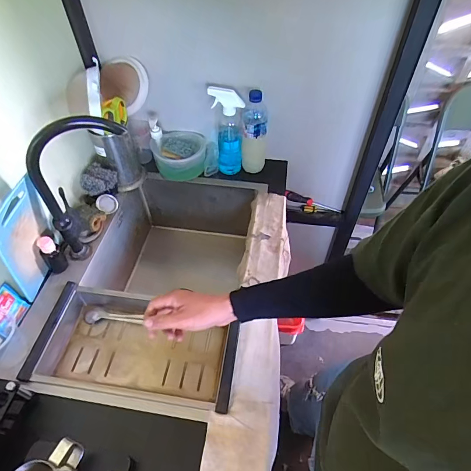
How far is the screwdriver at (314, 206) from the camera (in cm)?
113.0
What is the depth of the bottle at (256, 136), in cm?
89.0
